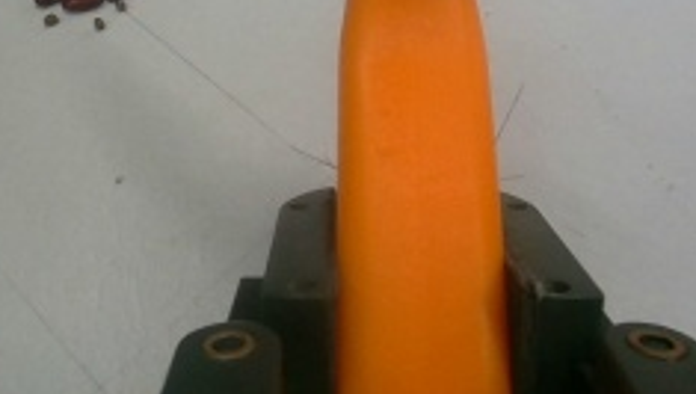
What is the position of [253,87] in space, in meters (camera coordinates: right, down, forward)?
(-0.033, -0.038, 0.226)

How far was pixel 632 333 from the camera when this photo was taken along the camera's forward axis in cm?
7.3

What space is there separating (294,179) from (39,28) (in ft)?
0.391

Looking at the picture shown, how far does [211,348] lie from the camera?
0.071 meters

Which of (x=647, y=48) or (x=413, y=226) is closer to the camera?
(x=413, y=226)

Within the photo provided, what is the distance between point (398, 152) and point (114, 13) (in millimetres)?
193

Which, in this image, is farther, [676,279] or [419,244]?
[676,279]

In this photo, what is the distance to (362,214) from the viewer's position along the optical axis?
0.086 metres

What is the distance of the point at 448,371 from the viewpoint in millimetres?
78

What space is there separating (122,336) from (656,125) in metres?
0.182

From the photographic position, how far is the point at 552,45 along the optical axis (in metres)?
0.232

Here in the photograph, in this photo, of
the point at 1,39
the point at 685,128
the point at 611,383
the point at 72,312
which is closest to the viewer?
the point at 611,383

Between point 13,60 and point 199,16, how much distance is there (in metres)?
0.070

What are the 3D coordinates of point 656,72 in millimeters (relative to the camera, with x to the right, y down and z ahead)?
(108, -44, 226)

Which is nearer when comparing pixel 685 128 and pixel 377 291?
pixel 377 291

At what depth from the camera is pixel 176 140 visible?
21.7 cm

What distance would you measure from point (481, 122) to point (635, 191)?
13.4cm

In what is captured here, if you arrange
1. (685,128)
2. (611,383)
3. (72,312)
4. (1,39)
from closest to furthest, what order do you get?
(611,383) → (72,312) → (685,128) → (1,39)

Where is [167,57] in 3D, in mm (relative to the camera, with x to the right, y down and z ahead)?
(-65, -50, 234)

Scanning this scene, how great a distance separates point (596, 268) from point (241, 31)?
14.8 cm

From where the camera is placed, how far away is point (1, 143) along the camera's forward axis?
218mm

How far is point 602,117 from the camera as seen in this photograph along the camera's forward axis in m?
0.217

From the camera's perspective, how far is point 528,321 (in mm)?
75
